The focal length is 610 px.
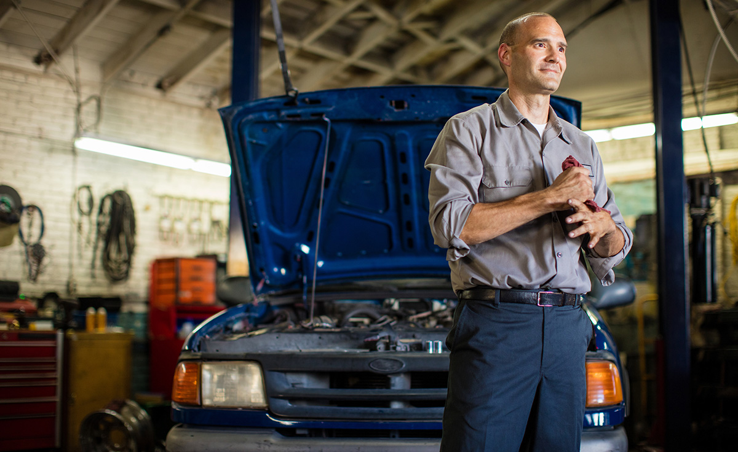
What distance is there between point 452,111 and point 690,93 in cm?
546

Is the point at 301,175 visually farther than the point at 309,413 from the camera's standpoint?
Yes

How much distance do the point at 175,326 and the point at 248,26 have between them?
131 inches

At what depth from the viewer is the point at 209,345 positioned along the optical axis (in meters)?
2.26

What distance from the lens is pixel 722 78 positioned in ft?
21.2

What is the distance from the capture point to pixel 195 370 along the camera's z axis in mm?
2195

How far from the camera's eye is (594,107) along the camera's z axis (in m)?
7.59

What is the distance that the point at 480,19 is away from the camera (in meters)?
7.12

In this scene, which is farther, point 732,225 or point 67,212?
point 67,212

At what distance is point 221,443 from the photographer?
2.01 meters

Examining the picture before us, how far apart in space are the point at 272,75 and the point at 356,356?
6.82 m

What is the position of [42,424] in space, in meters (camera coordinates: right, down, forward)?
(-2.61, 1.59, 4.87)

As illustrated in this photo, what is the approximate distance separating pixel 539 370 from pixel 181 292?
6.13 m

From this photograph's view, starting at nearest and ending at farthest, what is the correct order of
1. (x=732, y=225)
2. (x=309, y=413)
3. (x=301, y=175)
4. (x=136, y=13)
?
1. (x=309, y=413)
2. (x=301, y=175)
3. (x=732, y=225)
4. (x=136, y=13)

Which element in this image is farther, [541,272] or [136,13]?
[136,13]

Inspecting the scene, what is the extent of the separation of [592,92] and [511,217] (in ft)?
22.0

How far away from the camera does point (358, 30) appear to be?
7.39m

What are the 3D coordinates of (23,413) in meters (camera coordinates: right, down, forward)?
(-2.72, 1.47, 4.80)

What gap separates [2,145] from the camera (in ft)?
21.9

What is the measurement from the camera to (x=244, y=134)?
104 inches

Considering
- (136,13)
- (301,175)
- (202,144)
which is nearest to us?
(301,175)

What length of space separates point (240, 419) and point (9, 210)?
556cm

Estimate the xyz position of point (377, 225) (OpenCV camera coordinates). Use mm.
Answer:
(42, -4, 2873)
